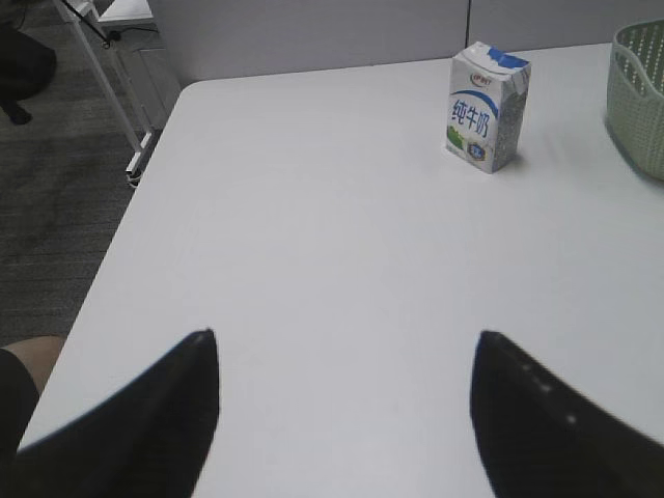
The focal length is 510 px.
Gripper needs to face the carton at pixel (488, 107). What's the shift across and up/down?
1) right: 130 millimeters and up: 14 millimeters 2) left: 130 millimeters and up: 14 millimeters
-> 1)
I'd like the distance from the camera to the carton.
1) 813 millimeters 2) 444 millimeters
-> 2)
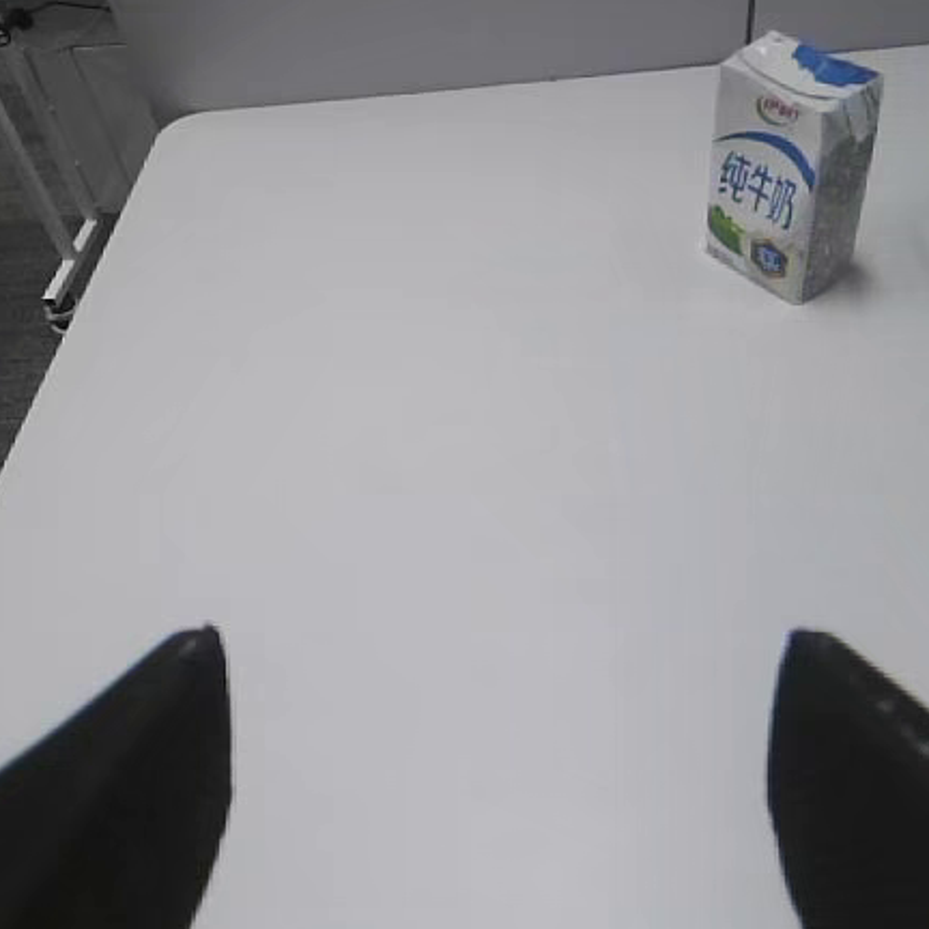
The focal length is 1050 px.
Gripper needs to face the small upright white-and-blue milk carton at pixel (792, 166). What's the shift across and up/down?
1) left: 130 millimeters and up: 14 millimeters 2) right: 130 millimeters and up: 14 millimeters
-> 2)
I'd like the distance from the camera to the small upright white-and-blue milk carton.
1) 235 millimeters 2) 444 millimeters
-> 2)
